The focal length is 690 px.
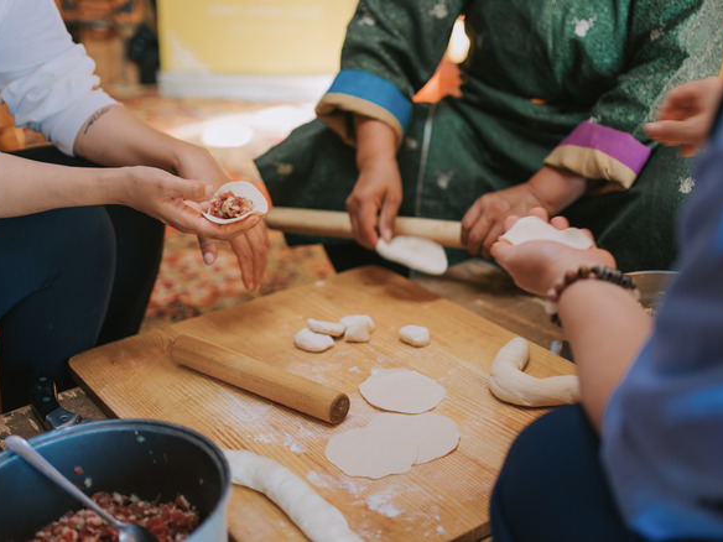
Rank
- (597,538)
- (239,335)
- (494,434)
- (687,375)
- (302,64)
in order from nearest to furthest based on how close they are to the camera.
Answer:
(687,375) < (597,538) < (494,434) < (239,335) < (302,64)

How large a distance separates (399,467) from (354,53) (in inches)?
44.1

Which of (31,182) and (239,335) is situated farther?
(239,335)

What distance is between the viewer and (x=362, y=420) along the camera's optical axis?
1.04 metres

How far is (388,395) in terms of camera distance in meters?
1.09

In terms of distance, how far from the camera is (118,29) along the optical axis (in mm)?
5130

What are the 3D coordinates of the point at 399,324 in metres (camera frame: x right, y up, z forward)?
(0.07, -0.10, 1.31)

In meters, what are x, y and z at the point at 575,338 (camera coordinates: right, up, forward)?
(0.21, -0.06, 0.65)

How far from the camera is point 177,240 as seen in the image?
8.82ft

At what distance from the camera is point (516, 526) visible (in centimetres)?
66

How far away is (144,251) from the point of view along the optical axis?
4.82 feet

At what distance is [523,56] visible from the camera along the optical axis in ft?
5.40

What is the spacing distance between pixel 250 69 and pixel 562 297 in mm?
4750

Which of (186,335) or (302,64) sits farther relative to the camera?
(302,64)

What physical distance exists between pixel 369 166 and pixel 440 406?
686mm

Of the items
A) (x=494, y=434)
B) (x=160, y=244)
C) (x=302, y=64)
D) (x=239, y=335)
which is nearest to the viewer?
(x=494, y=434)

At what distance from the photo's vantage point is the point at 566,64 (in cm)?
160

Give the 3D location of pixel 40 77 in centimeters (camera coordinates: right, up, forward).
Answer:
(-61, 37, 134)

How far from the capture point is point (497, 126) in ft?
5.64

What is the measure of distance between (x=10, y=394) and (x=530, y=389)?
0.90m

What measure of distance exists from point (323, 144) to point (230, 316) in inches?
24.5

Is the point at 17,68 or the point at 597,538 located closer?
the point at 597,538

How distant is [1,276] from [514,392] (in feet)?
2.67
